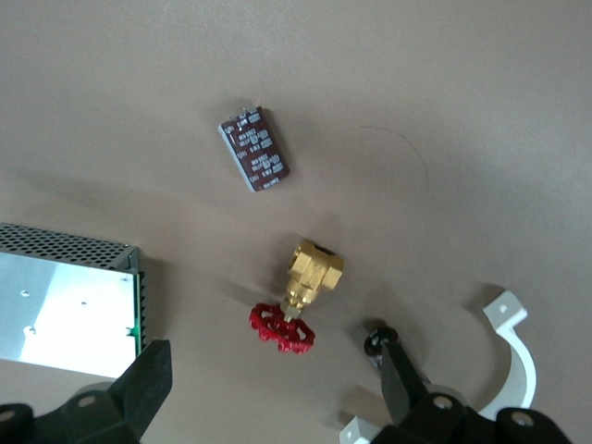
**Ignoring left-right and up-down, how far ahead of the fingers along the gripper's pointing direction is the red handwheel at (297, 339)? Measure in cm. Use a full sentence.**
Along the gripper's pointing direction, the red handwheel at (297, 339) lies ahead of the fingertips by 8.7 centimetres.

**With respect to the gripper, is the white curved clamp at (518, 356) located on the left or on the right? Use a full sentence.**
With the gripper as reference, the white curved clamp at (518, 356) sits to the right.

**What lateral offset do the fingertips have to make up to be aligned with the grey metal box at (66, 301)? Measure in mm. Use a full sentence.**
With respect to the gripper tips, the lateral displacement of the grey metal box at (66, 301) is 154 millimetres left.

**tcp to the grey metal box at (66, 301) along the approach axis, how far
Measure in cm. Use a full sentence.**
Depth-wise, along the approach, the grey metal box at (66, 301) lies in front of the fingers by 8.7 centimetres.

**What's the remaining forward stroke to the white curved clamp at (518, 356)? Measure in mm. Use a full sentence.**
The fingertips would draw even with the white curved clamp at (518, 356) after a forward move of 100 millimetres.

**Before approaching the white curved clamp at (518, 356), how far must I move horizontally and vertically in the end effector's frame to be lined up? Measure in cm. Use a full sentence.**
The alignment correction needed for the white curved clamp at (518, 356) in gripper coordinates is 17.5 centimetres right and 4.5 centimetres down.

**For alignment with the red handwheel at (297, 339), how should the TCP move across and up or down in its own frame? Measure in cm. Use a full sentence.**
To center the red handwheel at (297, 339) on the tool axis, the gripper moves 0.9 centimetres right and 2.5 centimetres down.

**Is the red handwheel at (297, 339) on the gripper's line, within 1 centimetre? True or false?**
false

